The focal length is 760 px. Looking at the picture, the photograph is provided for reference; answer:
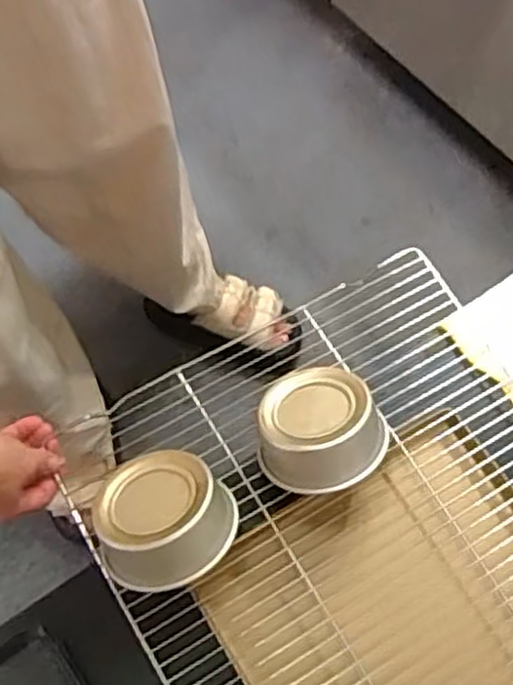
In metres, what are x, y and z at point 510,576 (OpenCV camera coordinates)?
(0.220, 0.202, 0.631)

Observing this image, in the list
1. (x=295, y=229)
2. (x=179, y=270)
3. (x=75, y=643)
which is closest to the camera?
(x=75, y=643)

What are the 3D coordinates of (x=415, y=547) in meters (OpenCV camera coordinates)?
(0.141, 0.181, 0.649)

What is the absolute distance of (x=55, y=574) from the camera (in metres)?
1.10

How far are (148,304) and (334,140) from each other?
488mm

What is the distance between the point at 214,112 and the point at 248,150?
110mm

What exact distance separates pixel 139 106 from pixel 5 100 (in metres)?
0.13

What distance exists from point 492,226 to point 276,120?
1.482 feet

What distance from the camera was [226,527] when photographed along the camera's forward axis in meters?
0.59

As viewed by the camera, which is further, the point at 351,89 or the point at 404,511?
the point at 351,89

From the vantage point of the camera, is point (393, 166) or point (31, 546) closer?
point (31, 546)

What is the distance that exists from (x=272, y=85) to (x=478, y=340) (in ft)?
3.11

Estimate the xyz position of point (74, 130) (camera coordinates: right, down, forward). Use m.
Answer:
(-0.166, -0.194, 0.738)

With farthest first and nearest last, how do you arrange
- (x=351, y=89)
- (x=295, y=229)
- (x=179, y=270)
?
(x=351, y=89) > (x=295, y=229) > (x=179, y=270)

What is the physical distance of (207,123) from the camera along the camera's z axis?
146.3cm

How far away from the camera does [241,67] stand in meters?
1.53

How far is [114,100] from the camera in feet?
2.40

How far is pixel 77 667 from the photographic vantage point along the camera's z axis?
0.61m

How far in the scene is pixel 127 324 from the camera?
54.13 inches

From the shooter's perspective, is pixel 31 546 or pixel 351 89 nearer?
pixel 31 546

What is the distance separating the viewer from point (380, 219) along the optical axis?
1333 mm

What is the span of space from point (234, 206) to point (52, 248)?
1.033ft

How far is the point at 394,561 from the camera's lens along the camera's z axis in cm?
64.5
